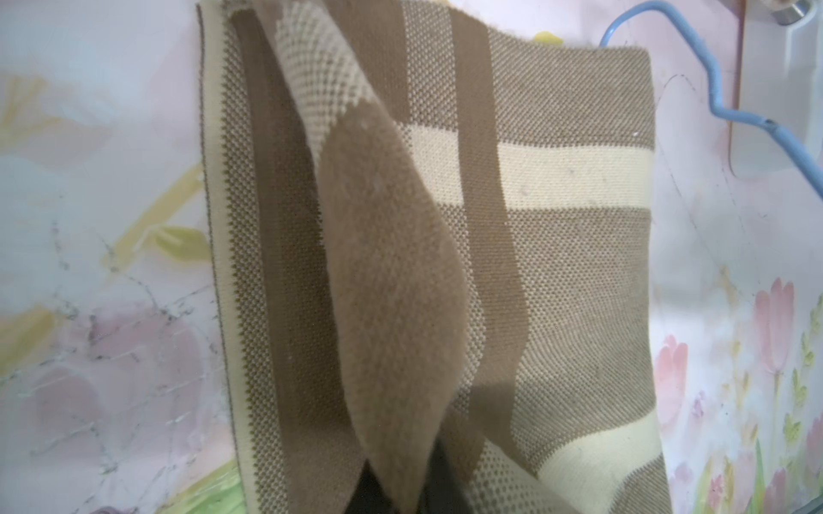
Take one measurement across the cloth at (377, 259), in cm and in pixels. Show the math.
Actual size: about 19.7 cm
Endpoints: (214, 266), (647, 249)
Size in the image = sqrt((647 - 214)^2 + (266 - 249)^2) = 433 px
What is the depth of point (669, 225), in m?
0.23
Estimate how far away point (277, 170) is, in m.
0.11
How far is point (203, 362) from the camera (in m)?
0.11
